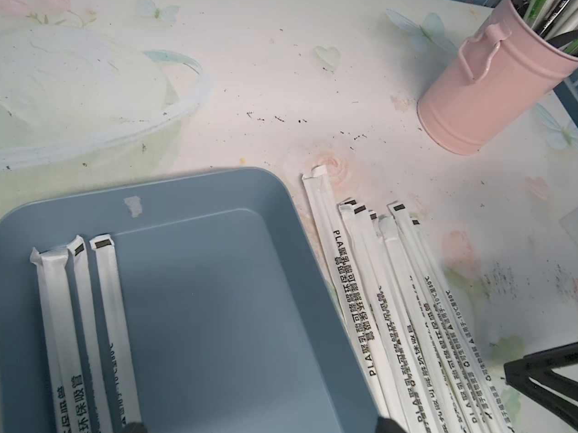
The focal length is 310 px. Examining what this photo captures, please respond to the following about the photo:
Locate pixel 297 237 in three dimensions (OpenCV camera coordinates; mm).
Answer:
(5, 15, 221)

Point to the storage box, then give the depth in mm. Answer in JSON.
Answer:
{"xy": [234, 328], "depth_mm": 208}

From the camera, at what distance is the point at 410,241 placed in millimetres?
298

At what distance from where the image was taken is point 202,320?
0.20m

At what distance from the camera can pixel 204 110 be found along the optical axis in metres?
0.29

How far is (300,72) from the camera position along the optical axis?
1.183 ft

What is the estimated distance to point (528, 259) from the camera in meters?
0.35

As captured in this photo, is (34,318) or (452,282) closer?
(34,318)

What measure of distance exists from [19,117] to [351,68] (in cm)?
33.9

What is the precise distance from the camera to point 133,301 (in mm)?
193

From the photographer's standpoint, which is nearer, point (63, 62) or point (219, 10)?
point (63, 62)

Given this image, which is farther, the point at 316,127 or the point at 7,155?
the point at 316,127

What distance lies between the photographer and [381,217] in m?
0.30

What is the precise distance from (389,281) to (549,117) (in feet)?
1.38

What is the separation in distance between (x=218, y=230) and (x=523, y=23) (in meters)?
0.30

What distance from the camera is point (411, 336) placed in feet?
0.82

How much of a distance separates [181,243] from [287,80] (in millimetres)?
213

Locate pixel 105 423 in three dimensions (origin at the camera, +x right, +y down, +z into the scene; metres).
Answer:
(-0.107, 0.112, 0.158)
